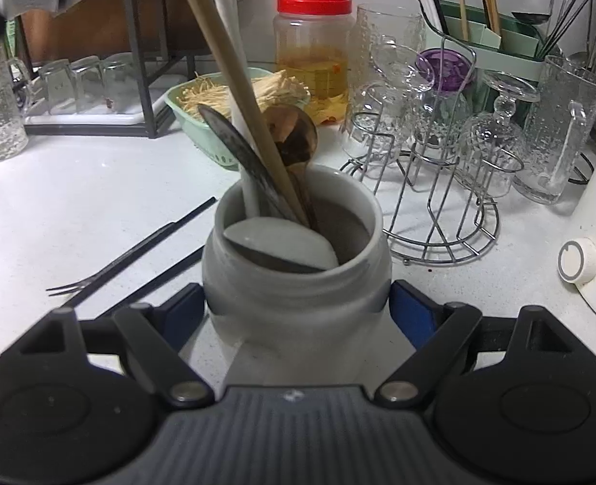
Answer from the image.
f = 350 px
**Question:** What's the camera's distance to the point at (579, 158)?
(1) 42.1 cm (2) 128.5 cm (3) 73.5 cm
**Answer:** 1

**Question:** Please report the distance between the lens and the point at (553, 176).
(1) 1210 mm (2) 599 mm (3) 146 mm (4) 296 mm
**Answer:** 4

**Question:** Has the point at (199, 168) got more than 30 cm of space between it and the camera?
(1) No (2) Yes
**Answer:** 2

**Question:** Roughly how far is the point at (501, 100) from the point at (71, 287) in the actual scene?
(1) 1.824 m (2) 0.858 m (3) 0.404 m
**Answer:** 3

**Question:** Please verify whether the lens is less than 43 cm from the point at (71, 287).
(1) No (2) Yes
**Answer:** 2

